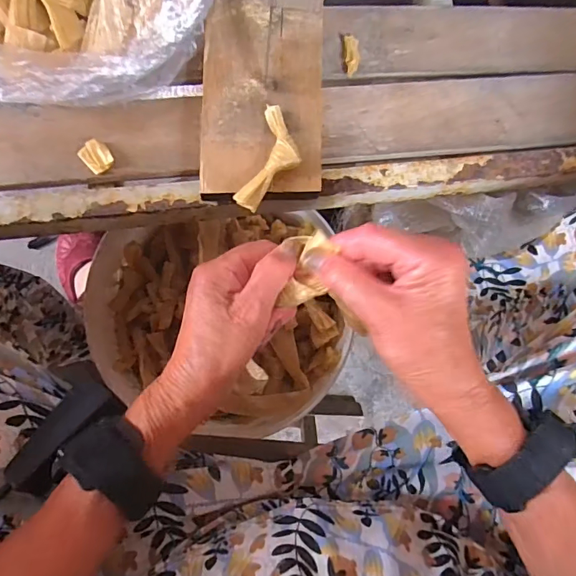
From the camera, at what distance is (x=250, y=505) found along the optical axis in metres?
0.29

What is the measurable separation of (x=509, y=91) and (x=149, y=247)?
380 millimetres

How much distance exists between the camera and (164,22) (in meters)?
0.30

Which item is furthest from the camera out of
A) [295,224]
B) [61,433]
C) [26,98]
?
[295,224]

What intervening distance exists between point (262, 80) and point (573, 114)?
0.26 meters

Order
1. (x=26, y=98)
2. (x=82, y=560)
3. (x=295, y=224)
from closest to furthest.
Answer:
(x=82, y=560) → (x=26, y=98) → (x=295, y=224)

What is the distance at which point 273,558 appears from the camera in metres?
0.23

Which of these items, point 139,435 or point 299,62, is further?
point 299,62

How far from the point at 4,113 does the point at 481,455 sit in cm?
38.7

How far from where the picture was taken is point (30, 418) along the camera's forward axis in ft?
0.90

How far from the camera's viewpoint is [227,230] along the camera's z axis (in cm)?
46.0

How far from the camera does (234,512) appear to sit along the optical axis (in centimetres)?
29.0

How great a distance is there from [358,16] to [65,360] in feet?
1.42

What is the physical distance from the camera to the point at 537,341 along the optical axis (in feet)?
1.05

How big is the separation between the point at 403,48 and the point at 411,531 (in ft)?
1.14

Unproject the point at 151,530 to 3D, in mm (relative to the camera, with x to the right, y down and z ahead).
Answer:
(-88, 156, 285)

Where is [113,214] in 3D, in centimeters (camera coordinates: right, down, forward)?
(-12.5, -5.3, 31.8)

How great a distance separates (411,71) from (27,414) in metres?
0.37

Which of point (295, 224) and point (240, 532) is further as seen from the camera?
point (295, 224)

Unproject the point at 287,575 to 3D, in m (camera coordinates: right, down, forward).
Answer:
(0.000, 0.147, 0.226)

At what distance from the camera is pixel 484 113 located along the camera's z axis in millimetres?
357

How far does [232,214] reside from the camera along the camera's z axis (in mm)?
467

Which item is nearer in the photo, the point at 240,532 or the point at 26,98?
the point at 240,532
